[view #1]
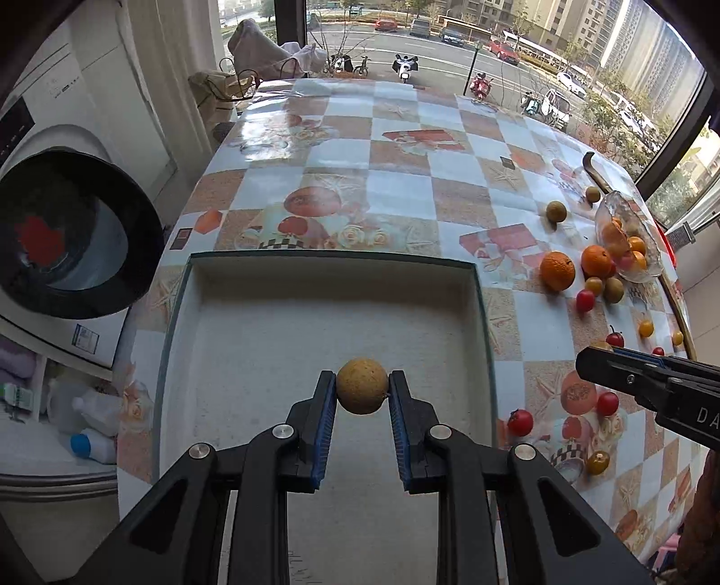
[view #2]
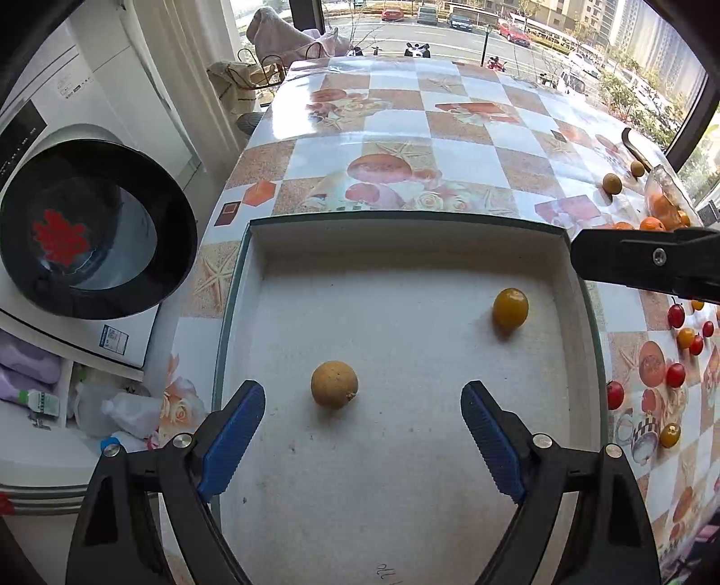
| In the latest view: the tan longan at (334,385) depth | 0.127 metres. |
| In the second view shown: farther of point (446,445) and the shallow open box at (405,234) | The shallow open box at (405,234). |
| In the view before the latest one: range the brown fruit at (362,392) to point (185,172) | 1.206 metres. |
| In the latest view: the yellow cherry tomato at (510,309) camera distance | 0.143 metres. |
